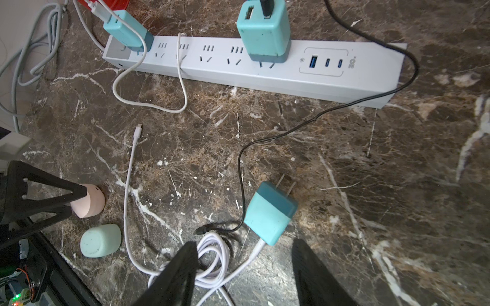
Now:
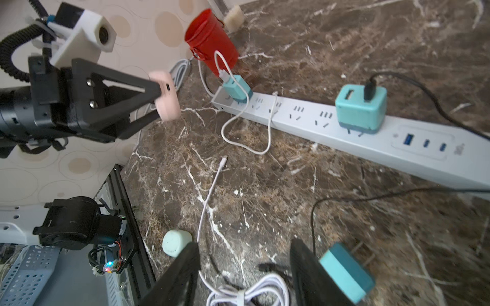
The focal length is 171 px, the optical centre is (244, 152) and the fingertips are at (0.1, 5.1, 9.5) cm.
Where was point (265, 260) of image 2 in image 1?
[203, 223]
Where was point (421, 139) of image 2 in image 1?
[323, 59]
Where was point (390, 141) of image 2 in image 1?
[298, 67]
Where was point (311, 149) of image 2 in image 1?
[231, 95]
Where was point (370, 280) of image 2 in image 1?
[293, 205]
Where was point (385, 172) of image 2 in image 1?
[299, 102]
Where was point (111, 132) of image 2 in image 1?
out of view
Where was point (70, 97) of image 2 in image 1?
out of view
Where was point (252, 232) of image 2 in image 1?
[185, 199]
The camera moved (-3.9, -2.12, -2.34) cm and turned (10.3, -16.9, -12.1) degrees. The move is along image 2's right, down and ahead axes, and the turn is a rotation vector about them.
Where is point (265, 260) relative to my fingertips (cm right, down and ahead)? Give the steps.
Same point in image 1: (203, 223)
Lens distortion: small
With the camera's turn undone = (203, 223) rotated by (-10.3, 16.9, 12.1) degrees = (235, 253)
Parallax in x = 235 - 265 = -30 px
Pixels from centre = 235 - 244 = -9 px
Depth = (focal length * move right - pixels from centre * move ahead) / parallax = (171 * (-3.9) - (-9) * (-2.34)) / (-30) = (-666.9 - 21.06) / (-30) = -687.96 / (-30) = 22.9 cm
Right of the camera: about 2.9 cm
Down from the camera: about 13.6 cm
Offset = (right, down, depth) - fingertips = (2.9, 13.6, 22.9) - (0.1, 5.1, 9.5) = (2.8, 8.5, 13.4) cm
Between the fingers? no
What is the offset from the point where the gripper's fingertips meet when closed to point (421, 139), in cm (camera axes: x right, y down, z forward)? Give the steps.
Same point in image 1: (323, 59)
Lens distortion: small, but non-square pixels can throw off triangulation
Depth: about 16.7 cm
Right of the camera = (x - centre x) * depth / focal length = (421 - 244) * 16.7 / 171 = 17.3 cm
Down from the camera = (y - centre y) * depth / focal length = (139 - 152) * 16.7 / 171 = -1.3 cm
Offset = (right, down, depth) - fingertips = (17.3, -1.3, 16.7) - (0.1, 5.1, 9.5) = (17.2, -6.4, 7.2) cm
Between the fingers? no
